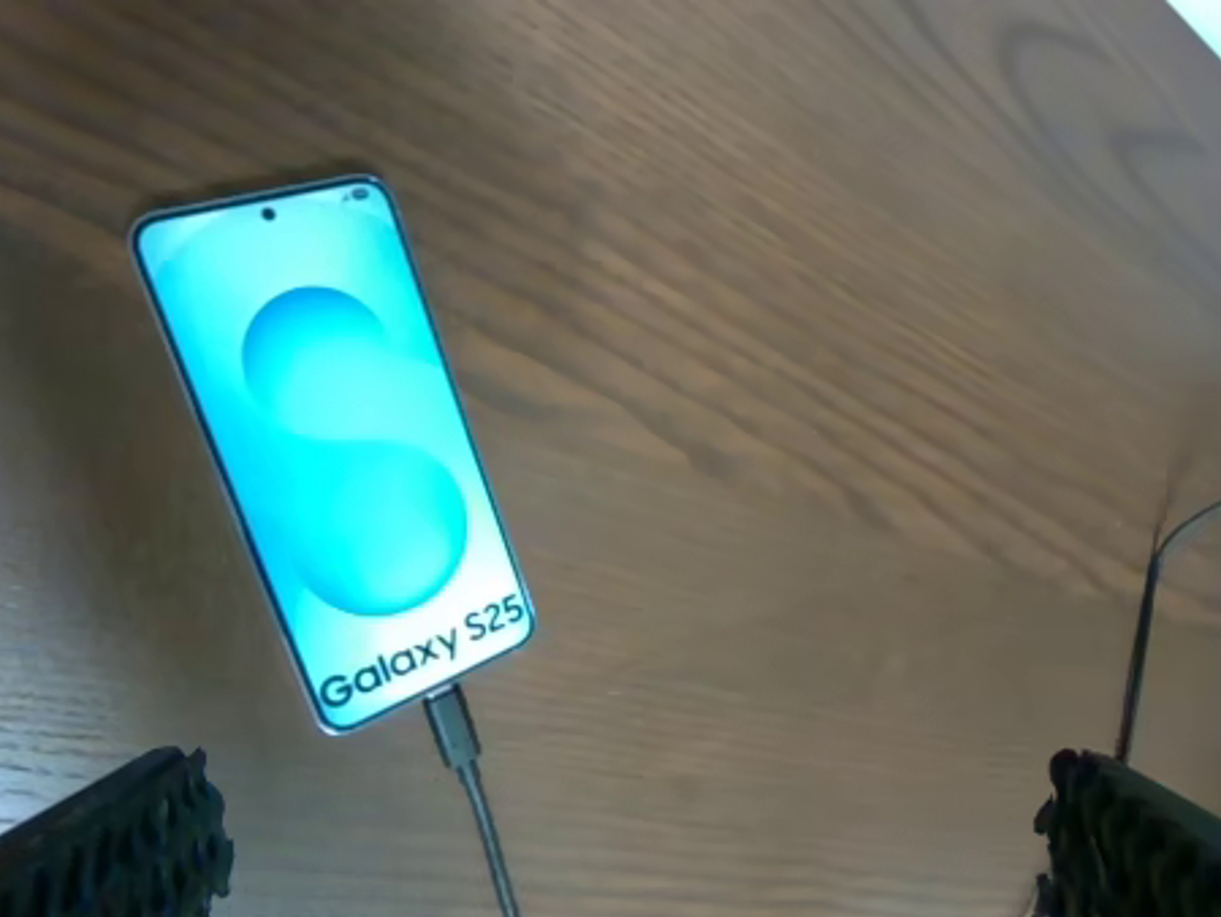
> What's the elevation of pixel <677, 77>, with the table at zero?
It's 0.0cm up.
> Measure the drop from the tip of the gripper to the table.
I'd estimate 17.9cm.
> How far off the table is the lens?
The camera is at 25.9cm.
